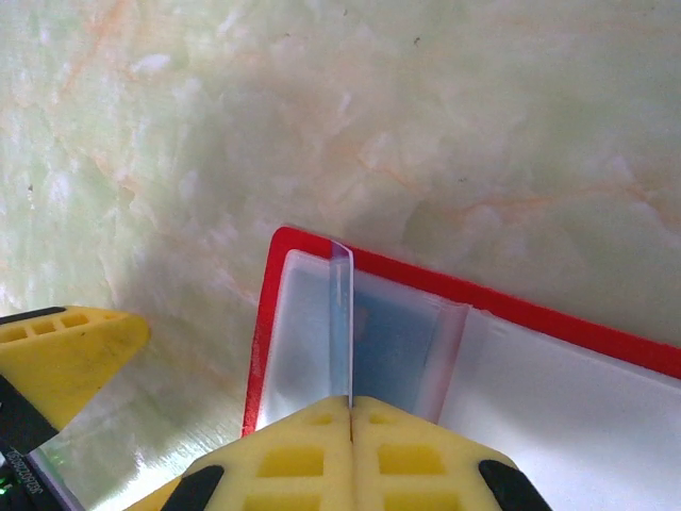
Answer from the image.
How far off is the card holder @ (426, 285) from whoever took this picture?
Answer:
About 12.2 cm.
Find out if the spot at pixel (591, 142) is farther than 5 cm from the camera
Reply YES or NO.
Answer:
YES.
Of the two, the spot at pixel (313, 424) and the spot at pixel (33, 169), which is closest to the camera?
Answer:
The spot at pixel (313, 424).
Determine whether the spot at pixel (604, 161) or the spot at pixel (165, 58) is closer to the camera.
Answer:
The spot at pixel (604, 161).
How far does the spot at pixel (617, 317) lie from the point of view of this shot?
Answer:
About 10.0 cm.
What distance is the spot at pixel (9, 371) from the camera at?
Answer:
About 17.0 cm.
